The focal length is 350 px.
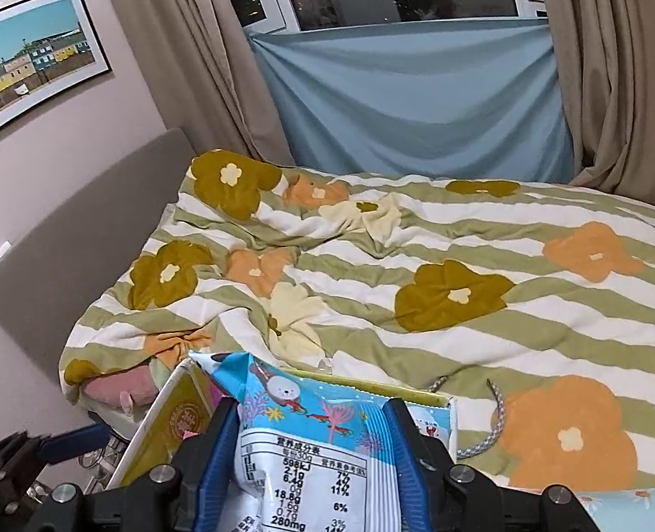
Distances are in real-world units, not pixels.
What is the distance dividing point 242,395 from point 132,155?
1.34 m

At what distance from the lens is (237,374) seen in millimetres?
108

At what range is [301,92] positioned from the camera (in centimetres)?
131.2

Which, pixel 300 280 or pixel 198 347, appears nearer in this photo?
pixel 198 347

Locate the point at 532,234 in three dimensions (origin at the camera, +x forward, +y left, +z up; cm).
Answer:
(77.7, -52.8, 9.9)

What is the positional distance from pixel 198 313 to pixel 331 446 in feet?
2.43

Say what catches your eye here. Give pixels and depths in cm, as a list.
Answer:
- striped floral quilt [477, 286]: 69.4 cm
- white-and-blue snack bag [303, 510]: 6.9 cm
- blue cloth [410, 101]: 121.4 cm

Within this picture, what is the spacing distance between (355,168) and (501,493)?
150.3 cm

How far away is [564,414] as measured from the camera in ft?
1.38

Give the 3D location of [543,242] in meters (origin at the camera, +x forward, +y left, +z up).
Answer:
(0.752, -0.546, 0.081)

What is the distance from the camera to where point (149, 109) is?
127.3 cm

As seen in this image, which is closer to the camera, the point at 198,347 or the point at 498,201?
the point at 198,347

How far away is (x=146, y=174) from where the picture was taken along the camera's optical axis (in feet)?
3.86

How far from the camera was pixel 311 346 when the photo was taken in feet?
2.19

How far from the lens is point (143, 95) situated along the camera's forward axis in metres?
1.23

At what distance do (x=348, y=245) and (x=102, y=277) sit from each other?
0.81m

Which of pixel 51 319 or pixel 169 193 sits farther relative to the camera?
pixel 169 193

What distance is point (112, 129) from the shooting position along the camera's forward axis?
3.641ft
